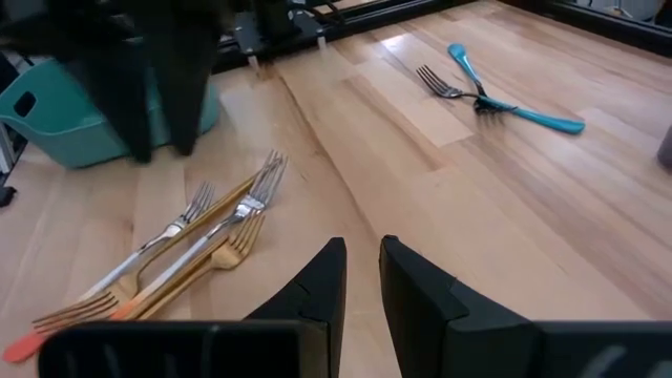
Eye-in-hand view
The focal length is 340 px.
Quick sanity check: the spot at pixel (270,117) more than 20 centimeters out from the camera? Yes
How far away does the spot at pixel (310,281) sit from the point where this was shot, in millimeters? Depth: 73 millimeters.
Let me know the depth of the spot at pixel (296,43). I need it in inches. 19.7 inches from the camera.
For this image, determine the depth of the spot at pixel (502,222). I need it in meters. It's roughly 0.246 meters from the lens.
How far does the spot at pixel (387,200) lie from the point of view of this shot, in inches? 10.9 inches, roughly.
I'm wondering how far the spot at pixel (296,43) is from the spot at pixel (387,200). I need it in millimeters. Roughly 331 millimeters in a straight line.
